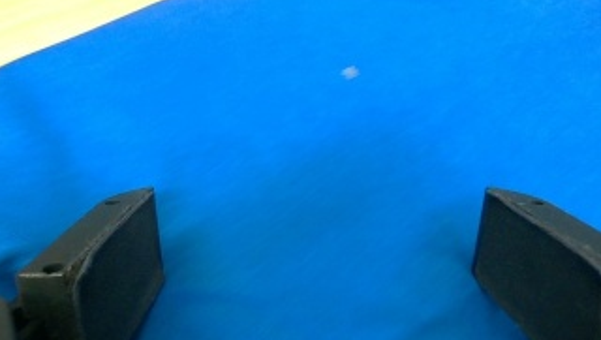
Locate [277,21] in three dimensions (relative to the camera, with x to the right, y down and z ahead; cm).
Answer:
(-0.9, -5.3, 14.7)

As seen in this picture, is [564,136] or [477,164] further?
[564,136]

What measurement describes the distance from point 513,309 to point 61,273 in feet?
0.266

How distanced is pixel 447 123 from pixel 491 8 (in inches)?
2.71

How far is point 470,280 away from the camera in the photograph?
0.303ft

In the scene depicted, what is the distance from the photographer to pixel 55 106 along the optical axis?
12.1 centimetres

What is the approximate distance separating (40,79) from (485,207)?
0.135 m

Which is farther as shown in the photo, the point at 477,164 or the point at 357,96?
the point at 357,96

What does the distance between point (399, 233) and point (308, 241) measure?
21 millimetres

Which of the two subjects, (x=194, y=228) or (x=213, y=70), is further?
(x=213, y=70)

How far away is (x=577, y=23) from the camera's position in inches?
6.19

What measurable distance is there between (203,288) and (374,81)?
86 mm

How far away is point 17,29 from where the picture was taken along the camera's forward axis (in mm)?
140

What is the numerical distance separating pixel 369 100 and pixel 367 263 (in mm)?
54

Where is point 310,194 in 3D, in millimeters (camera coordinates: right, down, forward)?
(2, 6, 101)

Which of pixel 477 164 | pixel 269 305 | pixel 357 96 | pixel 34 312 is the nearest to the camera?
pixel 34 312

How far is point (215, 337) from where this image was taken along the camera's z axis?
81mm

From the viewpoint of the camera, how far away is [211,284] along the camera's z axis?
0.287 ft

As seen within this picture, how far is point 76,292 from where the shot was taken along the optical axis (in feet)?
0.192

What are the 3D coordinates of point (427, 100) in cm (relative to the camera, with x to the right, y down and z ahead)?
(3.9, -2.1, 13.0)

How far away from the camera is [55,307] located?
2.29 inches

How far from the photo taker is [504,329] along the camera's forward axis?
8.7cm

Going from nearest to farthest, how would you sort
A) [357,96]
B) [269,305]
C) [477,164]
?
1. [269,305]
2. [477,164]
3. [357,96]
